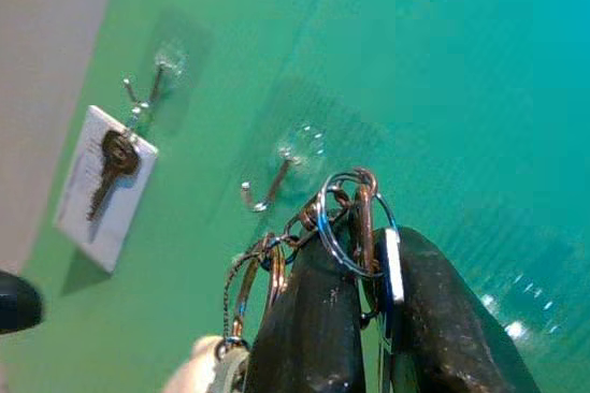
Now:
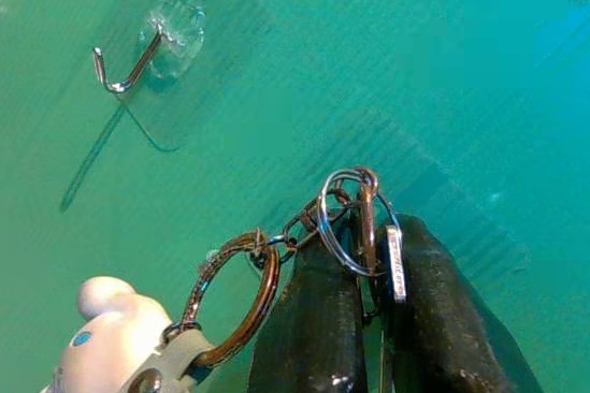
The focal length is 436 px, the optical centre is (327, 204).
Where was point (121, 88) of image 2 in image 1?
[263, 207]
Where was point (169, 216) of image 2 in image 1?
hidden
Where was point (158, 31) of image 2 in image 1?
[285, 157]
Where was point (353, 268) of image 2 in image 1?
on the gripper
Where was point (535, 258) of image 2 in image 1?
out of view
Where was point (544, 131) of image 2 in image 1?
out of view
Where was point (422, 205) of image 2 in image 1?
[552, 277]
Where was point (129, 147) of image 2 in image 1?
hidden
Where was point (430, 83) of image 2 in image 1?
[536, 166]
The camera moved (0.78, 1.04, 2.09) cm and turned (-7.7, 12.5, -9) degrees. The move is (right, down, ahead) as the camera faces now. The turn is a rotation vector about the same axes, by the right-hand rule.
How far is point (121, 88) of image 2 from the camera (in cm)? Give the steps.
In image 1: (263, 207)
Lens distortion: small
Without the rotation = (263, 207) rotated by (7.7, -12.5, 9) degrees = (165, 128)
Disparity in x = 165 - 121 = 44 px
Pixels from centre = 165 - 327 = -162 px
Depth = (focal length * move right - pixels from centre * move ahead) / disparity = (436 * 0.78 - (-162) * 2.09) / 44 = (340.08 - (-338.58)) / 44 = 678.66 / 44 = 15.4 cm
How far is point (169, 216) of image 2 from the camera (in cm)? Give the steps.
In image 1: hidden, so can't triangulate
Estimated depth: about 14.6 cm
